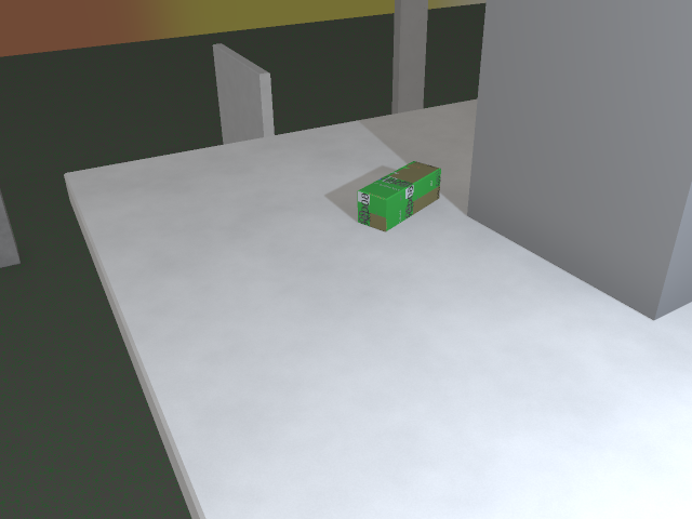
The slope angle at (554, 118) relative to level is 90°.
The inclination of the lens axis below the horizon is 30°.
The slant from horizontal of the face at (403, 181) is 1°.
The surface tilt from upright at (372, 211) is 0°.
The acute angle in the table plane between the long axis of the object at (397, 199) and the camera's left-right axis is 51°.
